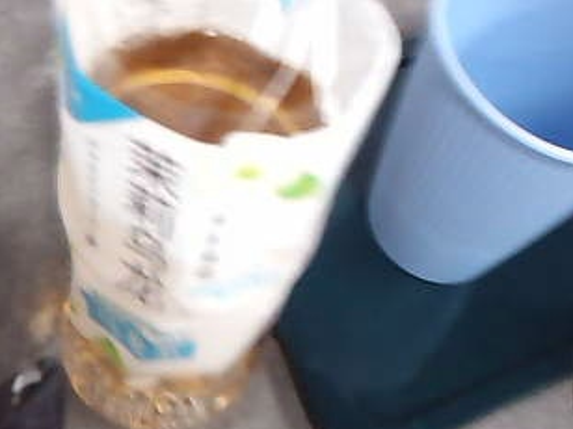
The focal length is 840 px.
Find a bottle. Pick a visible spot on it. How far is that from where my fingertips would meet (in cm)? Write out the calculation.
Where the fingertips would meet: at (329, 378), depth ≈ 12.3 cm
Bottle: at (227, 36), depth ≈ 14.1 cm
Ahead = object depth - fingertip depth = 14.1 - 12.3 = 1.8 cm
Right of the fingertips ≈ -1.7 cm
Down from the fingertips ≈ -5.3 cm
Straight-line distance = sqrt(ahead^2 + right^2 + down^2) = sqrt(1.8^2 + (-1.7)^2 + (-5.3)^2) = 5.8 cm
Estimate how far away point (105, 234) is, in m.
0.177
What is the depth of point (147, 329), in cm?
20.6
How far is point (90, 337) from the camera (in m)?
0.238
